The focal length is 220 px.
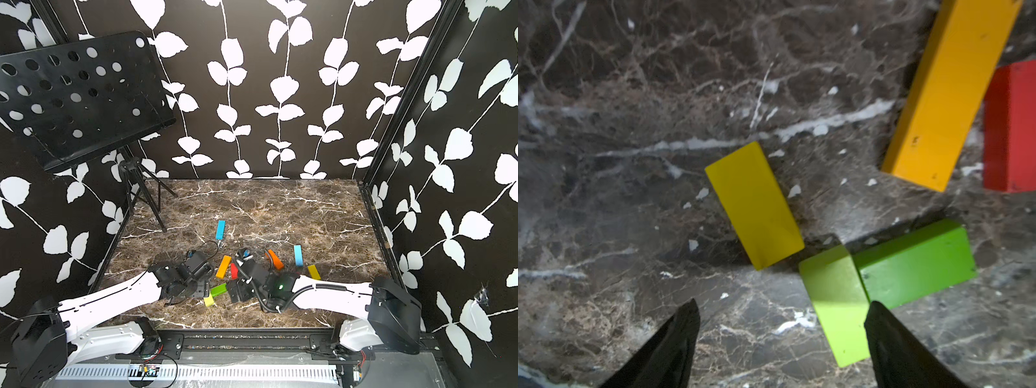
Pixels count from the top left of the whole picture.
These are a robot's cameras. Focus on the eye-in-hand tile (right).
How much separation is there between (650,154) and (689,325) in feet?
0.292

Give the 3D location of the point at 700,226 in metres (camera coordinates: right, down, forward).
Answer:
(-0.047, 0.018, 0.133)

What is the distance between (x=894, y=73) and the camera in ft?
0.383

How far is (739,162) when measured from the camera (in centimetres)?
11.2

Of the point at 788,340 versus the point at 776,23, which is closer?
the point at 776,23

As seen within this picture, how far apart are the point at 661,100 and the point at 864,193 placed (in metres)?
0.126

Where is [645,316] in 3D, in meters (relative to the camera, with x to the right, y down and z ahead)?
(-0.085, 0.074, 0.143)

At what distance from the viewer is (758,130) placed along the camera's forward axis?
12.3cm

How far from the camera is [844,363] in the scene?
13.0cm

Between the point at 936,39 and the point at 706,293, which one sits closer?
the point at 936,39

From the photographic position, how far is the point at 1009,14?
0.098 m

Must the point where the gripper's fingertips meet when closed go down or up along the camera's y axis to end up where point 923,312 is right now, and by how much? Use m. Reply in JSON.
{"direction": "down", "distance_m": 0.023}

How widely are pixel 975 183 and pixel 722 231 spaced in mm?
151

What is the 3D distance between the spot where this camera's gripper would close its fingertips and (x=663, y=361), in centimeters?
4.5

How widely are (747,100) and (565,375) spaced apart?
0.688 feet

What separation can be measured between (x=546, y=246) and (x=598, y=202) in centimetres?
4.5

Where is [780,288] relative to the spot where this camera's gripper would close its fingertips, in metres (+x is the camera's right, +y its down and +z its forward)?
(0.002, 0.008, 0.042)

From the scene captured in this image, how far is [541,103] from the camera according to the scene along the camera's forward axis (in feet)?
0.401

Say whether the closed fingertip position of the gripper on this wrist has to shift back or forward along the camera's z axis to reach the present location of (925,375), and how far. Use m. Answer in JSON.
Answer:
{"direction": "back", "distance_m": 0.037}

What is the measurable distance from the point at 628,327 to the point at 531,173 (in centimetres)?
10.6

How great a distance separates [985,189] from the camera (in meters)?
0.126

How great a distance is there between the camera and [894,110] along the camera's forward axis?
0.393 feet

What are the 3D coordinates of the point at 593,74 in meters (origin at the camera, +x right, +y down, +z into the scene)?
(-0.102, -0.062, 0.119)

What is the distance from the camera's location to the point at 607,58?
0.118m

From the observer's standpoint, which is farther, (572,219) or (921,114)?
(572,219)
